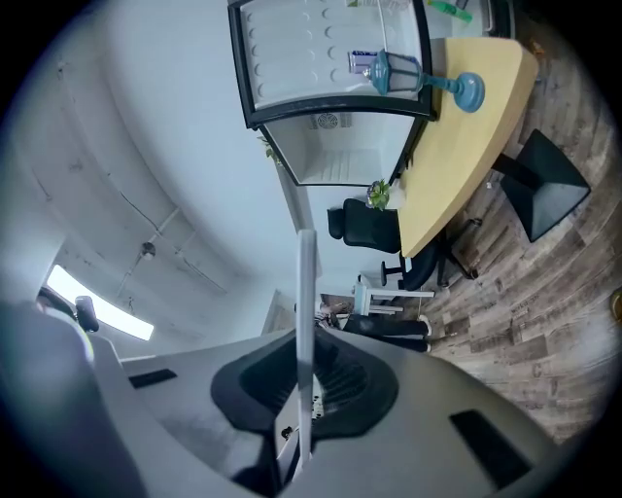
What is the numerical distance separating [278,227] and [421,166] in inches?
52.89

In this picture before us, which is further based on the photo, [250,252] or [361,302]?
[250,252]

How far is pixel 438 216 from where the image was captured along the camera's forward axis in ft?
0.89

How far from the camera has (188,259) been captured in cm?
170.9

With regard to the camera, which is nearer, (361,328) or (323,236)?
(361,328)

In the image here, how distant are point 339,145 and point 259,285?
8.114ft

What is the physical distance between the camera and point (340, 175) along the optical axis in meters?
0.62

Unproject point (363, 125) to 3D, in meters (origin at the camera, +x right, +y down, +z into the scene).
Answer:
(0.215, -0.533, 0.472)

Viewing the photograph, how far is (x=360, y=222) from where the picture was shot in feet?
4.06

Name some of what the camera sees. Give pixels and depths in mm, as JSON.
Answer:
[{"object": "shelf", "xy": [340, 156], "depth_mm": 628}]

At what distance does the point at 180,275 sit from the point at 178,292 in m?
0.25

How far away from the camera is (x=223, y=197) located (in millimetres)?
1300

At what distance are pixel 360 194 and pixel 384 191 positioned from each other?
0.74 metres

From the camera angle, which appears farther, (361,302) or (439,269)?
(361,302)

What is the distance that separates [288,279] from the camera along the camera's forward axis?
2.52 m

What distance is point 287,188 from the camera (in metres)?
1.19

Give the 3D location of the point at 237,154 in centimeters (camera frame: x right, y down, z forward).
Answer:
(-56.8, -77.3, 92.5)

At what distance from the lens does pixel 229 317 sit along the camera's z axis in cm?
224.1
